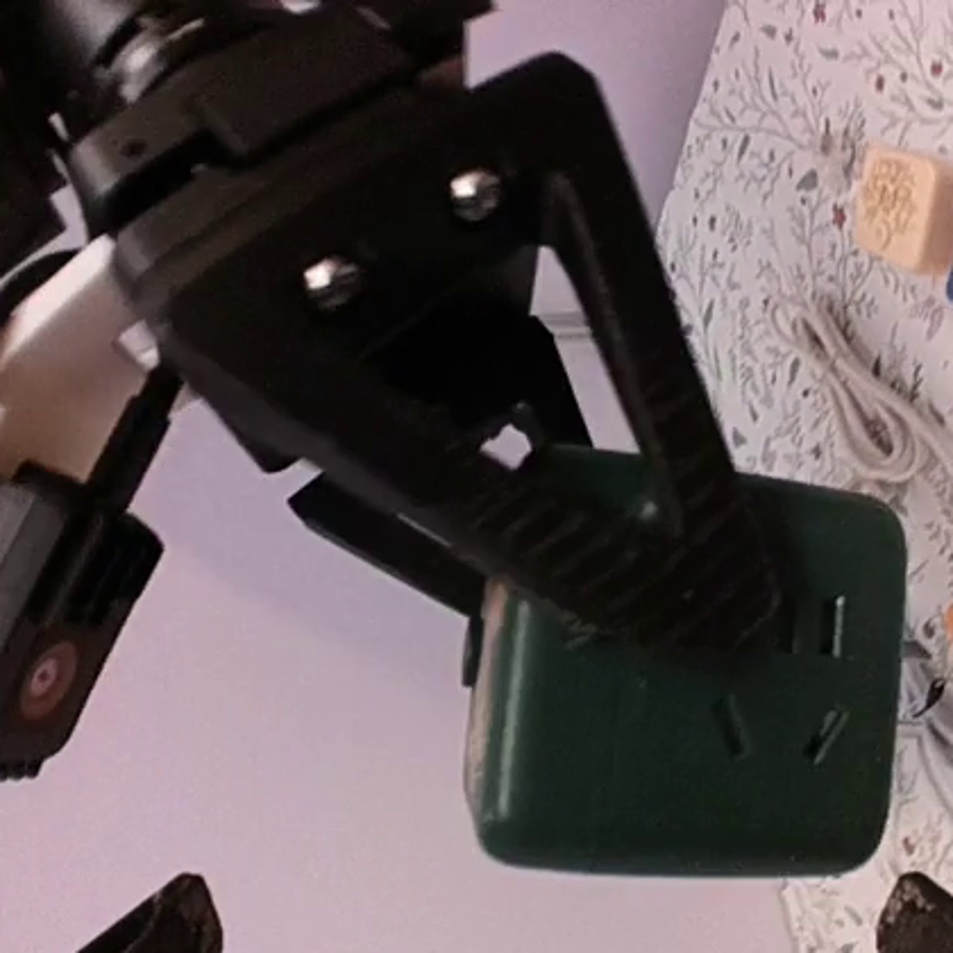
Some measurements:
Which edge of the image, left or right, is the gripper closer to than the beige cube at (913, 198) is? Answer in JSON.
=> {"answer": "left"}
If the robot finishes with the dark green cube plug and moves on to the beige cube at (913, 198), is its sideways motion in the image to the left or right? Answer in JSON.
=> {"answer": "right"}
Does a band rising from the image's bottom edge touch the dark green cube plug before it touches the beige cube at (913, 198)? Answer in JSON.
=> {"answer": "yes"}
If the dark green cube plug and the beige cube at (913, 198) swapped places, would the dark green cube plug end up farther from the camera than it is now? Answer in JSON.
=> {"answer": "yes"}
Moving at the same steady speed straight from the camera, which could the gripper reach first, the beige cube at (913, 198) or the dark green cube plug? Answer in JSON.
=> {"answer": "the dark green cube plug"}
Zoomed in at the top of this image and scrolling down, which of the dark green cube plug or the beige cube at (913, 198) comes into view first? Answer in JSON.
=> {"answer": "the beige cube"}
